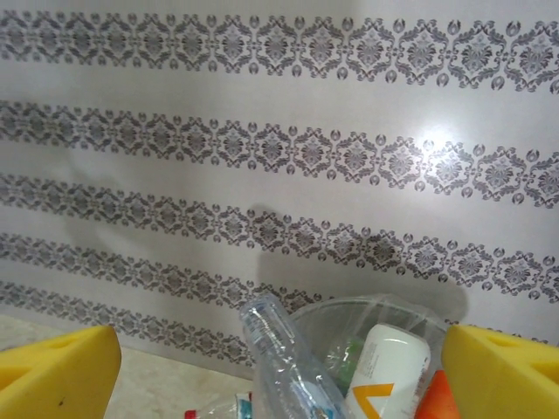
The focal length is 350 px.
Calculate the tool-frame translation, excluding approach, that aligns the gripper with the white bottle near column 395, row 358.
115 mm right / 206 mm down

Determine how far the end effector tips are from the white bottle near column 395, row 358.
~294 mm

